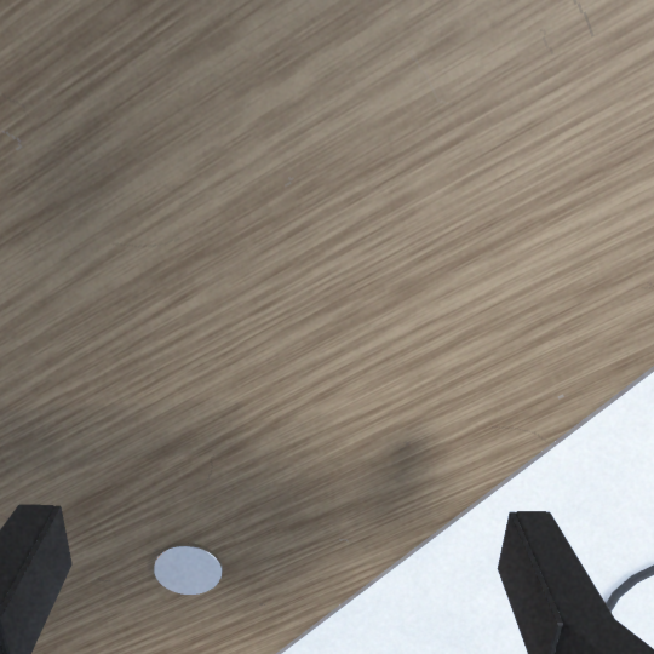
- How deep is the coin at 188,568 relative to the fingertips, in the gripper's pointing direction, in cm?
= 5.4
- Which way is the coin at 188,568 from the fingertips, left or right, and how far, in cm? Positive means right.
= -3.9
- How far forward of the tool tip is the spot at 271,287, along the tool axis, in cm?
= 5.4
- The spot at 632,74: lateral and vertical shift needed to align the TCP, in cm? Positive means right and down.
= [+8.6, -9.9]
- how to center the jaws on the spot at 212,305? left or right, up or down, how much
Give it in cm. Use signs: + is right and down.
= [-2.3, -3.7]
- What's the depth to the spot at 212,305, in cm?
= 17.6
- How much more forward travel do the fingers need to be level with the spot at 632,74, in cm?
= 5.2
